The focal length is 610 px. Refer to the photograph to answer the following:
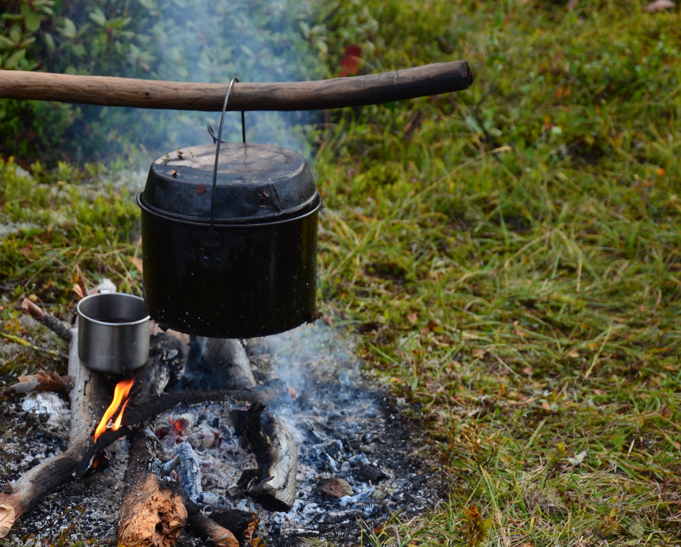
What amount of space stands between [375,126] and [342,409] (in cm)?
330

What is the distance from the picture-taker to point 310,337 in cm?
381

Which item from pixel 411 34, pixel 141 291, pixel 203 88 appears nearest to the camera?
pixel 203 88

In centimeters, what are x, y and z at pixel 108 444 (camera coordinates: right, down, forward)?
(-99, 73, 261)

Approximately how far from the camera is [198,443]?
9.18 feet

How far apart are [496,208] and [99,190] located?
3.13 m

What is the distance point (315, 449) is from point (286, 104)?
1597mm

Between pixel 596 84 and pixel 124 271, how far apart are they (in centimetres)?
491

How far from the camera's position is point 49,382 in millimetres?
2904

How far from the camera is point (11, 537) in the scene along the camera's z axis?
90.0 inches

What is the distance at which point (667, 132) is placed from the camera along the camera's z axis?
5785 millimetres

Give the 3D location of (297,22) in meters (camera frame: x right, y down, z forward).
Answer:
(-0.39, -2.27, 5.54)

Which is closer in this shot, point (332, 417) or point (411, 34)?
point (332, 417)

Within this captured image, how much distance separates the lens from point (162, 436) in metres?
2.82

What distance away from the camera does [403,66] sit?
6159 millimetres

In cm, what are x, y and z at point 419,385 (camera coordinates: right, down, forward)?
(44, 62, 342)

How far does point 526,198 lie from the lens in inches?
201

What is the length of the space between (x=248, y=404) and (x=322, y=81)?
158 centimetres

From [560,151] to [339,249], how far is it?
260 cm

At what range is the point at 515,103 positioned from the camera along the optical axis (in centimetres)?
604

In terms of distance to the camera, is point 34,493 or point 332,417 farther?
point 332,417

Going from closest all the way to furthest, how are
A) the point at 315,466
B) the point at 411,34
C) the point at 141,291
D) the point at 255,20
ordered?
the point at 315,466, the point at 141,291, the point at 255,20, the point at 411,34

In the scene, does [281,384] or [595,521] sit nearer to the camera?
[595,521]
